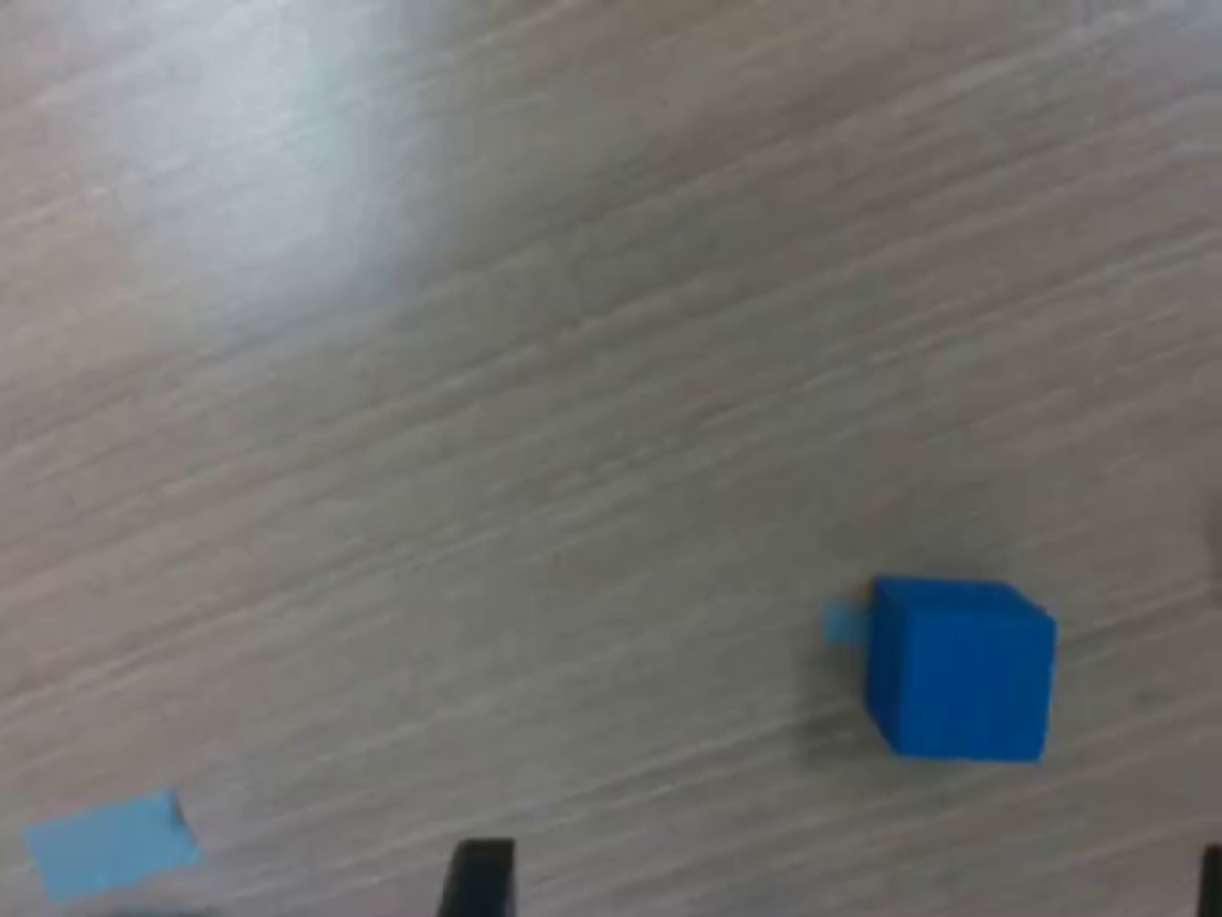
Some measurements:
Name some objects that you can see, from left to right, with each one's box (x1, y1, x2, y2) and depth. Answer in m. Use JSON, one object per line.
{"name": "light blue tape piece", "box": [23, 791, 200, 902], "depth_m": 0.237}
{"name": "light blue tape piece", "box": [823, 600, 871, 646], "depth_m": 0.223}
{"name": "blue cube", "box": [865, 577, 1056, 762], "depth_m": 0.196}

